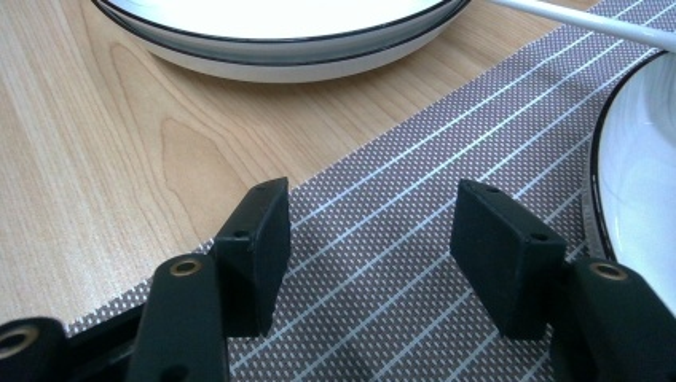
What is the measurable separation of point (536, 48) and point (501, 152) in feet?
0.238

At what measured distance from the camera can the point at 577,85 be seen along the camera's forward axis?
156 millimetres

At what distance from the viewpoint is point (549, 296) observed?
0.067 metres

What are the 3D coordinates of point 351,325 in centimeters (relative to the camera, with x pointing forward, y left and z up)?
(10.2, -0.4, -4.0)

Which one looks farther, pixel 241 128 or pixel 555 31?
pixel 555 31

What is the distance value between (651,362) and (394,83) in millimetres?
131

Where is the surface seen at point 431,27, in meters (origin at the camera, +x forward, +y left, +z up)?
(0.124, -0.034, 0.059)

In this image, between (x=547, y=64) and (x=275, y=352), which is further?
(x=547, y=64)

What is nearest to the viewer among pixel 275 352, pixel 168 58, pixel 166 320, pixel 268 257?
pixel 166 320

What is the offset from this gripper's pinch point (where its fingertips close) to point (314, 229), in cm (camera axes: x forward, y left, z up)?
(0.5, 1.6, -0.7)

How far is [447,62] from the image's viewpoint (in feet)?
0.532

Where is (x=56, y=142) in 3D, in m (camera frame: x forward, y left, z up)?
(0.133, 0.109, 0.019)

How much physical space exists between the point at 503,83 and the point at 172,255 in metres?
0.152

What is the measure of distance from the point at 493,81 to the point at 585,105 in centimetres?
4.0

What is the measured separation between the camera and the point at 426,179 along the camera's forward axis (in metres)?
0.129

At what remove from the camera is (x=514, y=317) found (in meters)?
0.069

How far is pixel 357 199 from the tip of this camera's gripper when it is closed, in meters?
0.012

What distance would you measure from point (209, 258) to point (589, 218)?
9.5cm

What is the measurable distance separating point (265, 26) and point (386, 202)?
103 mm

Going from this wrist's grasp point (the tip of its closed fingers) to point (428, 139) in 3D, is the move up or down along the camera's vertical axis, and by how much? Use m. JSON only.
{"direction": "up", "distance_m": 0.027}

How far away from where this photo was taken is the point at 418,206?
0.123 meters

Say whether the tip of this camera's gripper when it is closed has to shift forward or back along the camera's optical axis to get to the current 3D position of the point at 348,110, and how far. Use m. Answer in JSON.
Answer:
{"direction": "forward", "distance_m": 0.033}

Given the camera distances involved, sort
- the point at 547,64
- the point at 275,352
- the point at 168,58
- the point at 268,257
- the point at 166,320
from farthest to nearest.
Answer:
the point at 547,64 > the point at 168,58 > the point at 275,352 > the point at 268,257 > the point at 166,320

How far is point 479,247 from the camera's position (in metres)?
0.081

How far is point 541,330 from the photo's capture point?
2.72 inches

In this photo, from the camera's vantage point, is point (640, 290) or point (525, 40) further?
point (525, 40)

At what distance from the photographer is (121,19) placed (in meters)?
0.118
